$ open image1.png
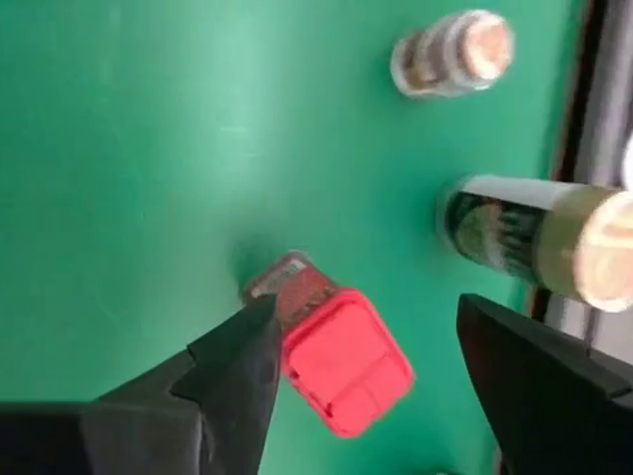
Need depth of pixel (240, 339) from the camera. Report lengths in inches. 3.1 in.
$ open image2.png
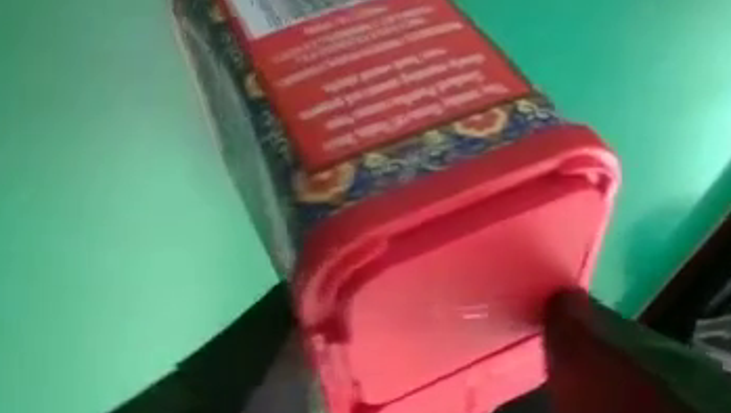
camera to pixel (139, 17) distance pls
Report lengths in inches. 5.7 in.
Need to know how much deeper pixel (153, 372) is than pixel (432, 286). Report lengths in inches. 5.8 in.
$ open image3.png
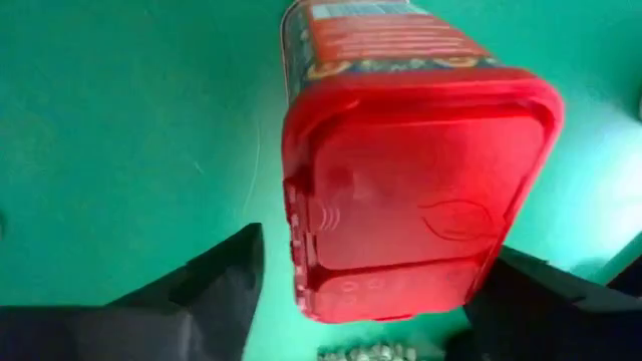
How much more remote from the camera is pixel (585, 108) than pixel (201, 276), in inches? 3.5 in.
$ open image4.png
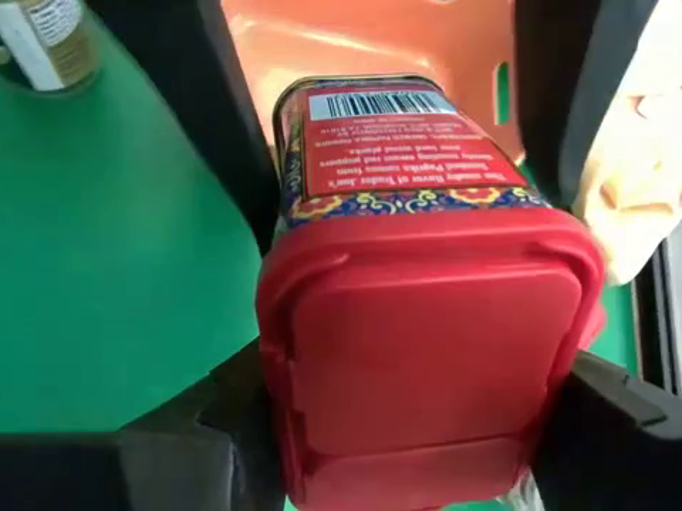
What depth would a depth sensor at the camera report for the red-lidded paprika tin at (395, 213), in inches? 2.3 in.
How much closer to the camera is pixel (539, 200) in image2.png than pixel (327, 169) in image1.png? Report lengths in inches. 6.7 in.
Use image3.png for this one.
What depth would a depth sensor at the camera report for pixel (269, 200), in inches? 6.8 in.
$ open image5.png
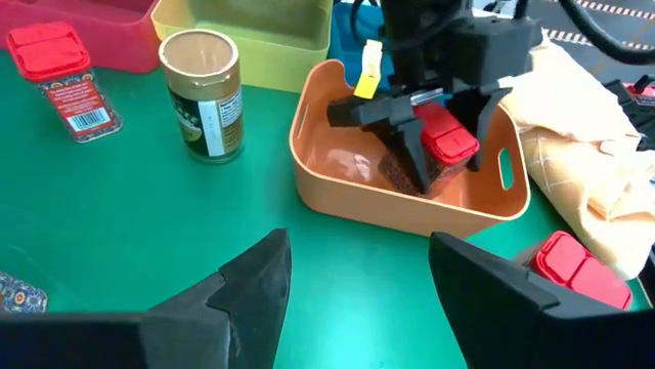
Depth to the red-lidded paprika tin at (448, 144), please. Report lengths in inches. 11.1 in.
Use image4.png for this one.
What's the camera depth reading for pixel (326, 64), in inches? 13.2 in.
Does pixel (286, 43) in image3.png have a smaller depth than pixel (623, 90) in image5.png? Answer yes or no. Yes.
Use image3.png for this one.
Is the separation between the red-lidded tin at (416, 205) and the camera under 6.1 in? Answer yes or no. Yes.
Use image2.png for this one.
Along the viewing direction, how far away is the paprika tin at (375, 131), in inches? 3.6 in.
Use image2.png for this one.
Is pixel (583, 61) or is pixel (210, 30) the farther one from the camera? Pixel (583, 61).
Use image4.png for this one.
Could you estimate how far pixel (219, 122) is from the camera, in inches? 3.1 in.
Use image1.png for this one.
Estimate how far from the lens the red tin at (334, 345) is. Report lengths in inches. 7.3 in.
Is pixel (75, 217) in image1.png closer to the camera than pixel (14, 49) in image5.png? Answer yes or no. Yes.
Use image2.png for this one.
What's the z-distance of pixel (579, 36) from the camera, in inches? 7.0 in.
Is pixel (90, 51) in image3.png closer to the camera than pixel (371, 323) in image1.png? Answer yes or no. Yes.
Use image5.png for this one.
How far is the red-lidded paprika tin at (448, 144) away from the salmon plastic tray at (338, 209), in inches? 4.4 in.
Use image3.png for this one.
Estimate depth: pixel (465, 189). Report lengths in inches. 2.4 in.
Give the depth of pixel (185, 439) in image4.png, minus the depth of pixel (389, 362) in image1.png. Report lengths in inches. -5.7 in.
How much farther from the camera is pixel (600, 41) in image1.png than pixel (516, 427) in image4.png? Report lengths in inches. 8.5 in.
